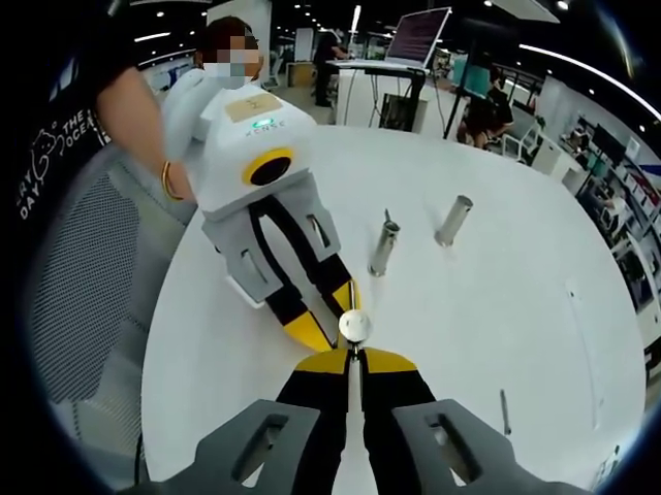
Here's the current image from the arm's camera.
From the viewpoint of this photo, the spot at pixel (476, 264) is 23.3 centimeters away.
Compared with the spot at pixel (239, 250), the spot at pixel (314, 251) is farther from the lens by 2.3 centimeters.
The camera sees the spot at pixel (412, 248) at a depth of 24.0 centimeters.
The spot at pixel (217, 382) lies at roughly 13.4 centimeters from the camera.
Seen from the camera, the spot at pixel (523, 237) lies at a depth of 27.7 centimeters.
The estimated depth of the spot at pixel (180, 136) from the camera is 6.9 centimeters.
